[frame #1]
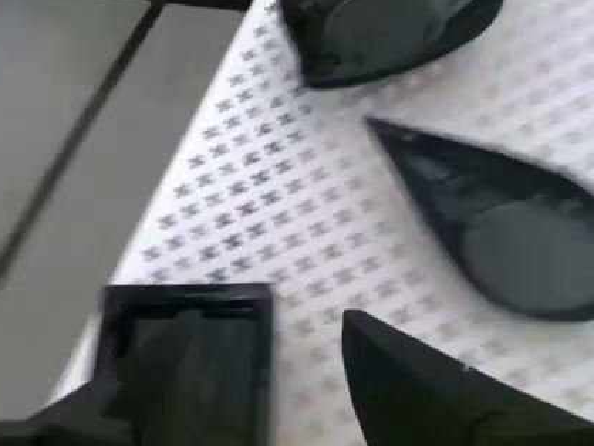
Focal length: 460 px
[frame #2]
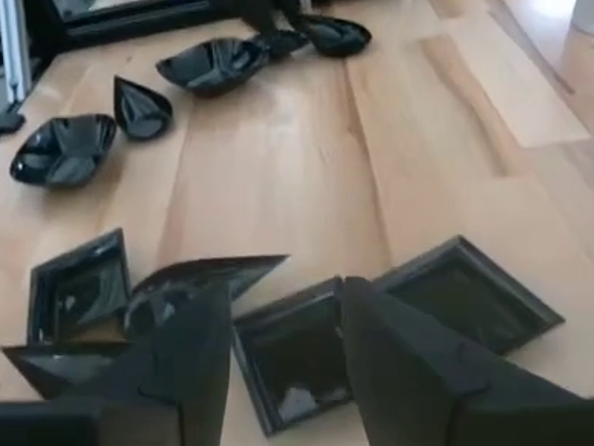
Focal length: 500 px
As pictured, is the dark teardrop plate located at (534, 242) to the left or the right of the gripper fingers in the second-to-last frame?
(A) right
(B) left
(A)
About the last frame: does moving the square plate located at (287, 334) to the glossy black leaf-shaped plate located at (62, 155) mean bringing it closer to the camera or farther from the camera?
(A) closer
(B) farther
(B)
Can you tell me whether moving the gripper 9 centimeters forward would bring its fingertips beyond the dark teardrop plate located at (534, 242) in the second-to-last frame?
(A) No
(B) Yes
(B)
